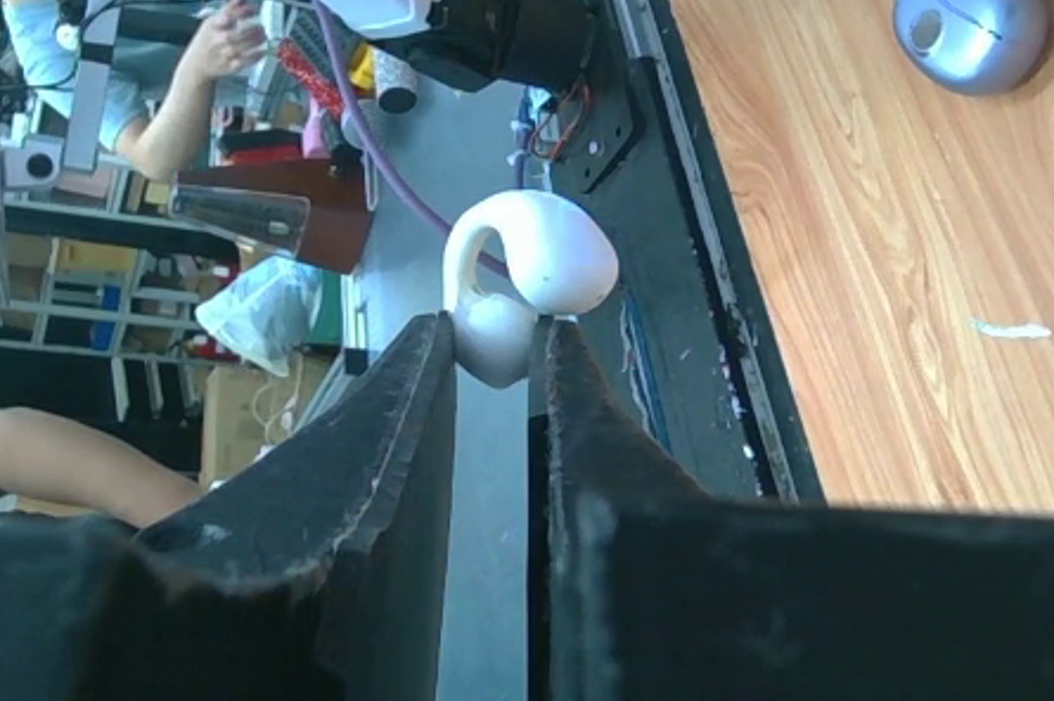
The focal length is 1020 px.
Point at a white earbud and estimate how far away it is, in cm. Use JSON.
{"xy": [562, 261], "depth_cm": 13.5}
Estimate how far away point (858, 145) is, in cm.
43.7
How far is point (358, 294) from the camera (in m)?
1.084
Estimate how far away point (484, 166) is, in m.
0.815
